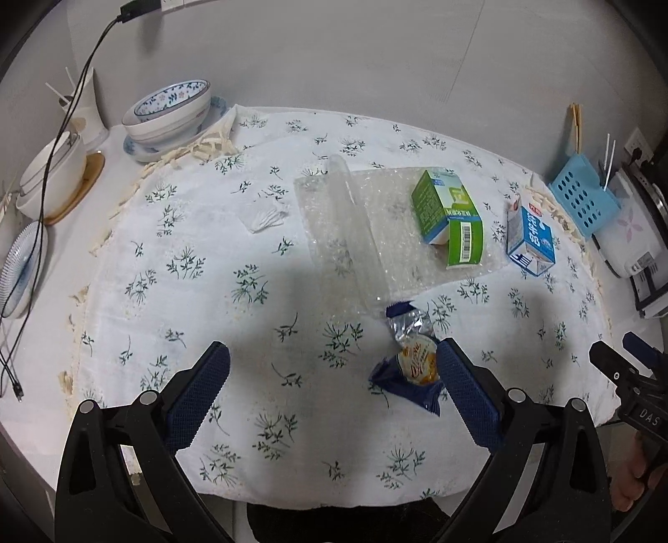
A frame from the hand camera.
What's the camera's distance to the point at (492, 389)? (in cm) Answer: 6.8 centimetres.
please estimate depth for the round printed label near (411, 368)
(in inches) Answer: 7.3 inches.
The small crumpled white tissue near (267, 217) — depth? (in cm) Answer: 27.2 centimetres.
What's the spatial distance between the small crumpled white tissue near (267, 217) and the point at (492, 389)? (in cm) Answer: 26.0 centimetres.
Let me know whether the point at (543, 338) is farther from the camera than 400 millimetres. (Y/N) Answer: N.
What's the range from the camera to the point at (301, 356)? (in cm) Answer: 21.4 centimetres.
